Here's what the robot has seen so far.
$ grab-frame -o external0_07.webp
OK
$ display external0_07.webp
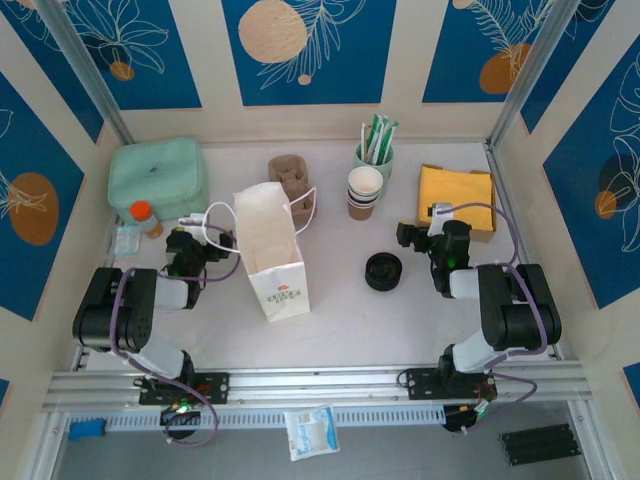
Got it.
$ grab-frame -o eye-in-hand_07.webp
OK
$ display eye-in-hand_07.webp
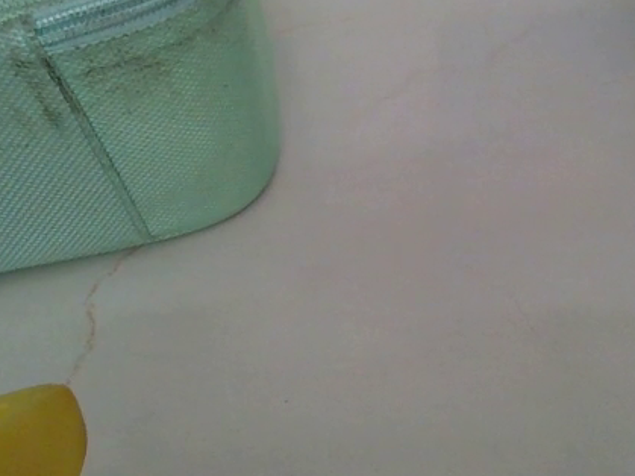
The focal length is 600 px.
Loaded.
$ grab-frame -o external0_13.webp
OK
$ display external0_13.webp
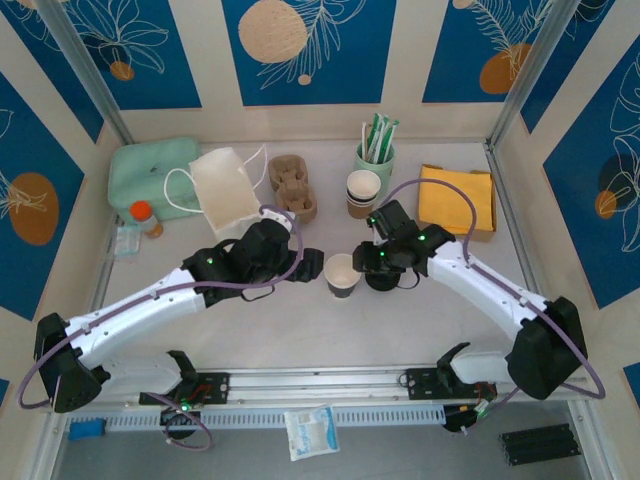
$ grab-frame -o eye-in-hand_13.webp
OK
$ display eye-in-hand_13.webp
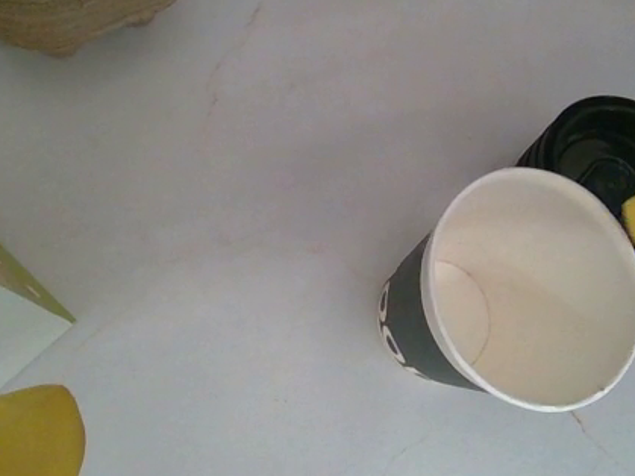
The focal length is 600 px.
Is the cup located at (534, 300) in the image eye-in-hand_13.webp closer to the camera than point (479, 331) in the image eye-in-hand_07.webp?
no
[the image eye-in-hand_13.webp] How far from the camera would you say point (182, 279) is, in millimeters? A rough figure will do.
roughly 295 millimetres
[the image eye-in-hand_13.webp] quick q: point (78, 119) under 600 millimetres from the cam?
yes
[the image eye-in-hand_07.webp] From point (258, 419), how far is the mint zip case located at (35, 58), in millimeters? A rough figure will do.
roughly 106 millimetres
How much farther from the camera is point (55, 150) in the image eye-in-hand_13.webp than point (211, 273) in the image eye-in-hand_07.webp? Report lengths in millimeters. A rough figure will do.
104 millimetres
